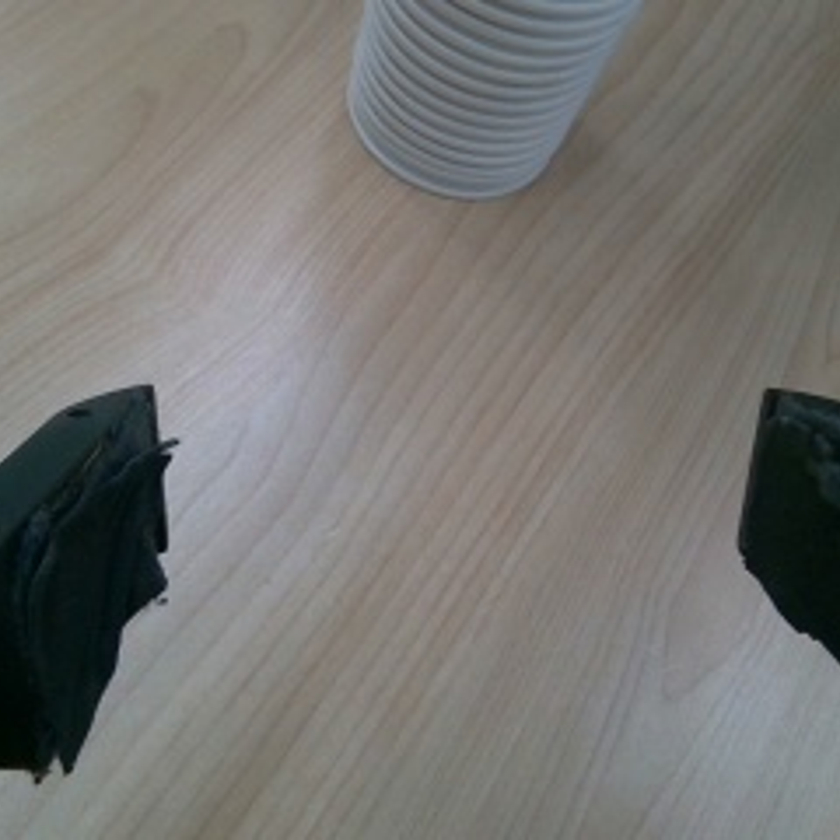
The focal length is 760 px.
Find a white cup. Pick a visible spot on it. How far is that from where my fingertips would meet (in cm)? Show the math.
Where the fingertips would meet: at (446, 463), depth ≈ 11.2 cm
White cup: at (477, 71), depth ≈ 19.6 cm
Forward = object depth − fingertip depth = 19.6 − 11.2 = 8.4 cm
Right of the fingertips ≈ 1.6 cm
Down from the fingertips ≈ -9.7 cm
Straight-line distance = √(forward² + right² + down²) = √(8.4² + 1.6² + (-9.7)²) = 12.9 cm
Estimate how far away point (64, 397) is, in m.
0.19
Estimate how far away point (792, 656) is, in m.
0.20
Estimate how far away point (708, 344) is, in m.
0.24
